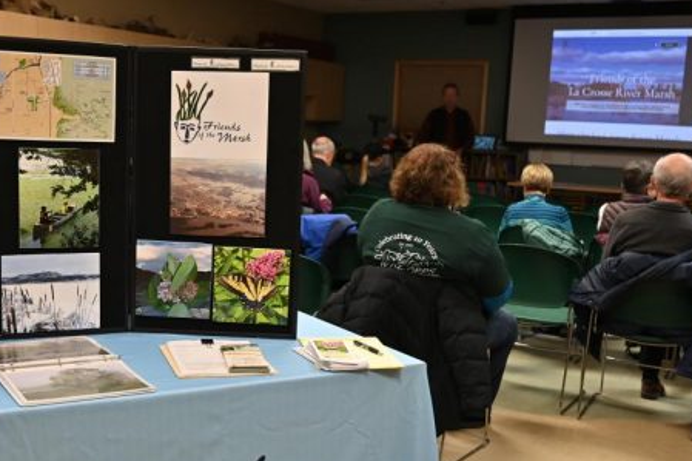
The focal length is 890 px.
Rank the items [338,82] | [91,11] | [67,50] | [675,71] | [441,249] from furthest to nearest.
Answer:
[338,82] → [675,71] → [91,11] → [441,249] → [67,50]

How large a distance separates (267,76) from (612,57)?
9402 millimetres

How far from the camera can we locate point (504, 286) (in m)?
3.01

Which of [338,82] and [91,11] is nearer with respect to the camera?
[91,11]

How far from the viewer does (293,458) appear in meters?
1.94

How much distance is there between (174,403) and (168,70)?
0.77 metres

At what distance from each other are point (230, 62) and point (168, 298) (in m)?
0.58

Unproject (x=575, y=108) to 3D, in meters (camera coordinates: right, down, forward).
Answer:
(2.73, -1.45, 11.02)

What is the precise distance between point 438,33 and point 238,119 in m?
10.3

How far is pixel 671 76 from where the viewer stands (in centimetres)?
1041

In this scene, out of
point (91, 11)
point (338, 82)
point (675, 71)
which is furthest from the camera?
point (338, 82)

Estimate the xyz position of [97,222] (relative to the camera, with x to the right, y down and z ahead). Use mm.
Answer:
(-570, -18, 2005)

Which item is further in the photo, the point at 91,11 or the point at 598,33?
the point at 598,33

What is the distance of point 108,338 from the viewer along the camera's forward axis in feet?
6.77

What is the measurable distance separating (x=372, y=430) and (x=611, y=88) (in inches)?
372

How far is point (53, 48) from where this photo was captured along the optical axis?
6.26 ft

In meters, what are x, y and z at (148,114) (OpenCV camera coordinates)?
(-0.46, -0.27, 2.03)

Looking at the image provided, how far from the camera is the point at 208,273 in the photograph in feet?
6.92

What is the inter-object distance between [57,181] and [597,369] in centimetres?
386

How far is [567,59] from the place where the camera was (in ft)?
36.1

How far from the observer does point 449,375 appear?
295 cm

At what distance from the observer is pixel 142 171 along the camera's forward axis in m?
2.04

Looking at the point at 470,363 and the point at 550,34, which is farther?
the point at 550,34
